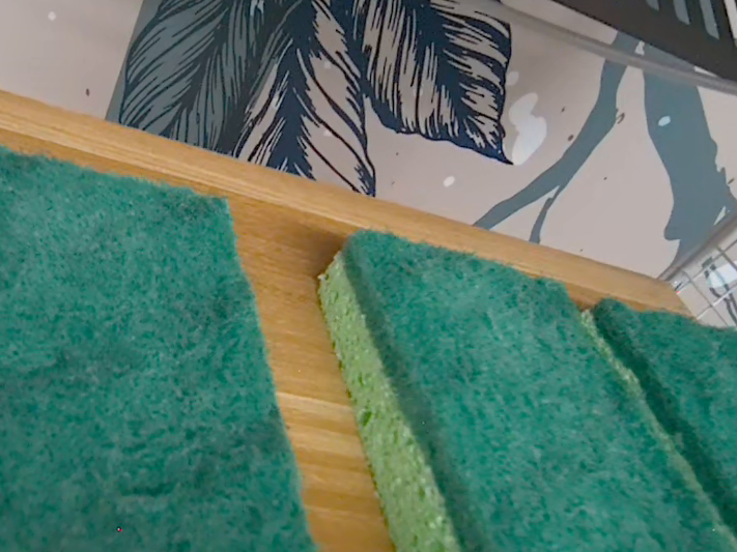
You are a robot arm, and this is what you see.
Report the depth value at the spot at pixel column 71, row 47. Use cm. 38.4 cm
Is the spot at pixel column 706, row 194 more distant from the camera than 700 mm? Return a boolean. false
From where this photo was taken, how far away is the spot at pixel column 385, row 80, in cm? 45.5 cm
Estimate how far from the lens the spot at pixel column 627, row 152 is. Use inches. 20.8 in
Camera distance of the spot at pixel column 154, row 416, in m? 0.113 m
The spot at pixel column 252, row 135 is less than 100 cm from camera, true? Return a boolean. true
